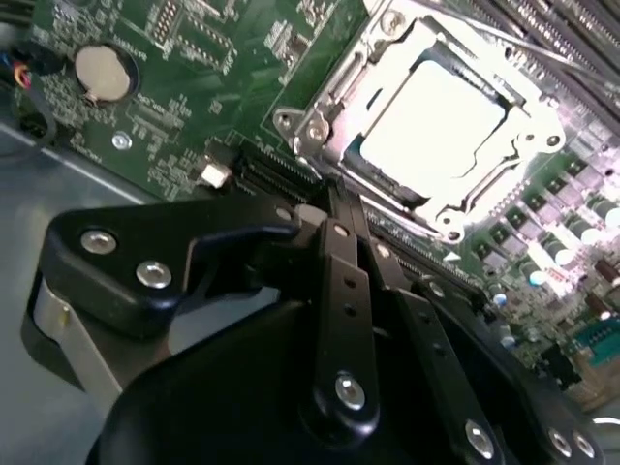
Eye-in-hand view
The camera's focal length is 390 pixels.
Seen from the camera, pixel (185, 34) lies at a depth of 5.5 in.
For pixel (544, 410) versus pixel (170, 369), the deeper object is pixel (544, 410).
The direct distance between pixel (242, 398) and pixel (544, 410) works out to 2.8 in.
